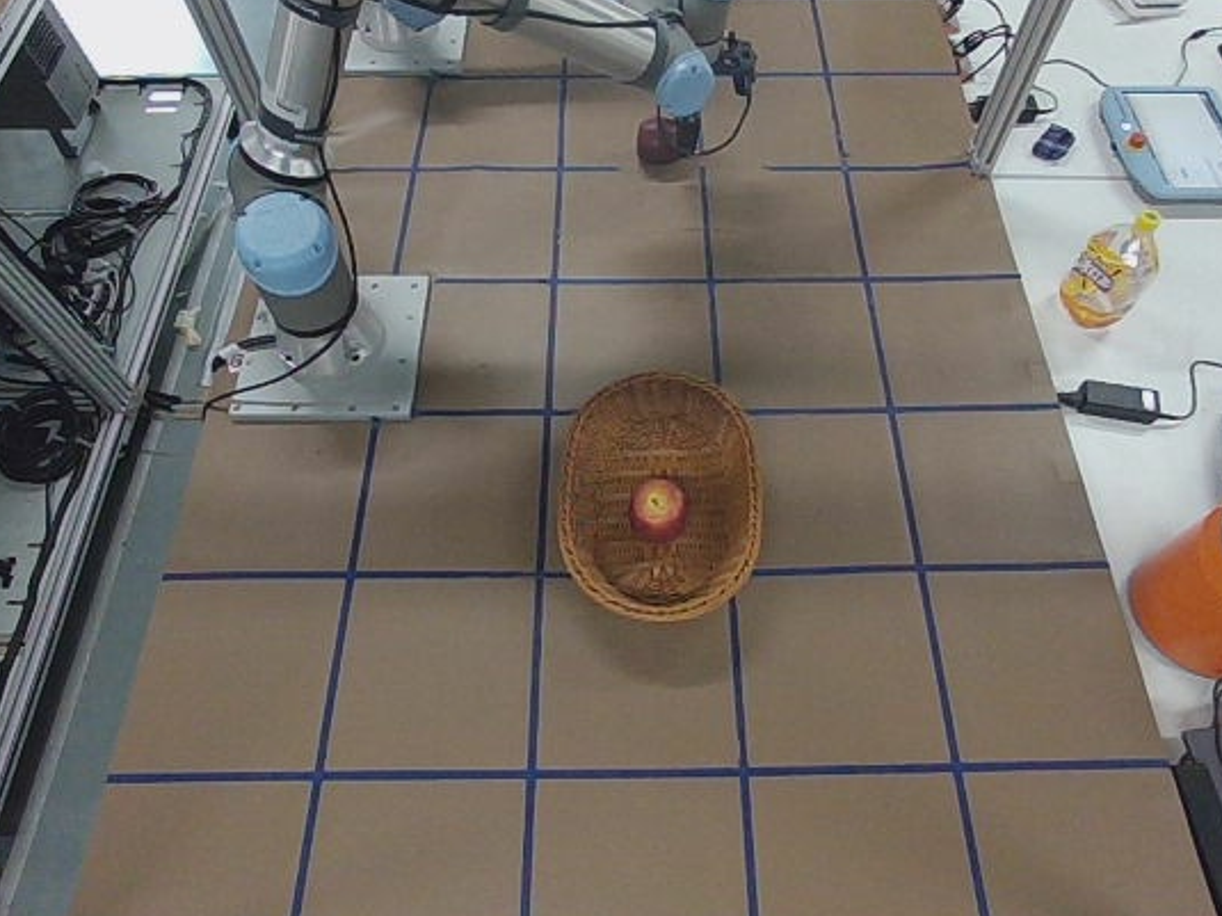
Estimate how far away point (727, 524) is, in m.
1.070
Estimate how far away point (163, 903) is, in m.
0.883
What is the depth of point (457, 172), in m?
1.419
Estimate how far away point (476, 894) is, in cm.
88.9
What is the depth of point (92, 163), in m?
2.377
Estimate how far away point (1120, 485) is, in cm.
120.6
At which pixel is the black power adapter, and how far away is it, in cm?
(1102, 398), 125.5 cm
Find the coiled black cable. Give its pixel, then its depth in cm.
(39, 435), 200.0 cm
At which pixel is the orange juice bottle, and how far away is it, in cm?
(1115, 266), 125.7 cm
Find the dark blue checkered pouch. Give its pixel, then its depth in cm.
(1051, 145), 153.0 cm
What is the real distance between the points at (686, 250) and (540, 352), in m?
0.299
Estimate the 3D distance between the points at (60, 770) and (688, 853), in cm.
148.0
